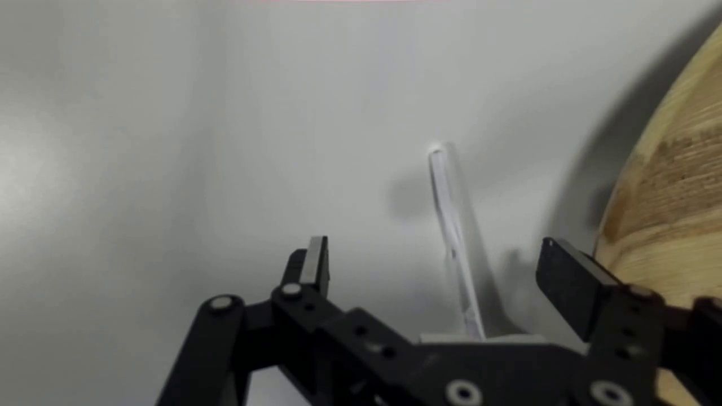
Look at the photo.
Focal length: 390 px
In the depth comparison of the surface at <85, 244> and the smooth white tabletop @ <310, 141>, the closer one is the smooth white tabletop @ <310, 141>.
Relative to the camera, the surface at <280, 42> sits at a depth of 5.6 inches.
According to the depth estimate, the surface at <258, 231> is 7.1 inches from the camera.
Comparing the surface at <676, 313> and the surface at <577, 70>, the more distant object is the surface at <577, 70>.
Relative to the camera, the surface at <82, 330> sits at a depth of 8.4 inches.
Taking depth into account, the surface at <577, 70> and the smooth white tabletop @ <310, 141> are 4.2 inches apart.
